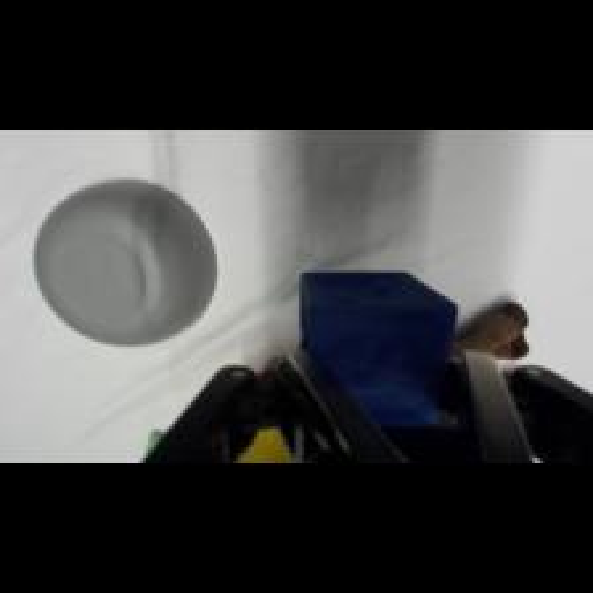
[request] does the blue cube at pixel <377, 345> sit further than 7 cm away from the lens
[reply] Yes.
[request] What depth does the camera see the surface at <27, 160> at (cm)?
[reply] 32.0 cm.
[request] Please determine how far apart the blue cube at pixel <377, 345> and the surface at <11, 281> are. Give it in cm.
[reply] 41.9 cm.
